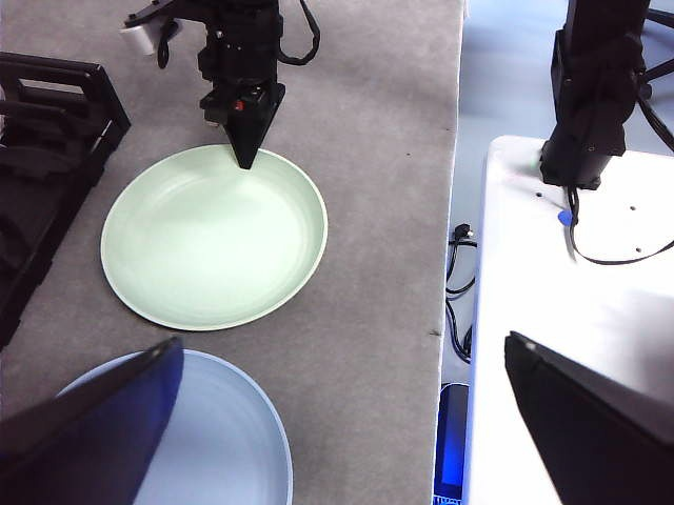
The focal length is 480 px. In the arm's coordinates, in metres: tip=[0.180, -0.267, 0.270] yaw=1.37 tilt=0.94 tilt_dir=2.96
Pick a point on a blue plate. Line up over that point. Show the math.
Blue plate: at (226, 443)
Spot straight below the gripper: (356, 485)
Offset right in the image ≈ -0.095 m
Offset up in the image ≈ 0.028 m
Image right, in the arm's axes = (cos(yaw), sin(yaw)) = (cos(1.37), sin(1.37)) = (0.199, 0.980)
Image up, in the arm's axes = (-sin(yaw), cos(yaw)) = (-0.980, 0.199)
Move = offset right · image right + offset up · image up = -0.095 · (0.199, 0.980) + 0.028 · (-0.980, 0.199) = (-0.046, -0.088) m
Goal = tip + move = (0.180, -0.267) + (-0.046, -0.088) = (0.134, -0.355) m
Distance to move = √((-0.046)² + (-0.088)²) = 0.099 m
Lined up to begin with (within 0.02 m)? 0.099 ≥ 0.02, so no
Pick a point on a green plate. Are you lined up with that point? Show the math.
Green plate: at (212, 242)
Spot straight below the gripper: (356, 485)
Offset right in the image ≈ -0.133 m
Offset up in the image ≈ 0.206 m
Image right, in the arm's axes = (cos(yaw), sin(yaw)) = (cos(1.37), sin(1.37)) = (0.199, 0.980)
Image up, in the arm's axes = (-sin(yaw), cos(yaw)) = (-0.980, 0.199)
Move = offset right · image right + offset up · image up = -0.133 · (0.199, 0.980) + 0.206 · (-0.980, 0.199) = (-0.228, -0.089) m
Goal = tip + move = (0.180, -0.267) + (-0.228, -0.089) = (-0.048, -0.356) m
Distance to move = √((-0.228)² + (-0.089)²) = 0.245 m
Lined up (within 0.02 m)? 0.245 ≥ 0.02, so no
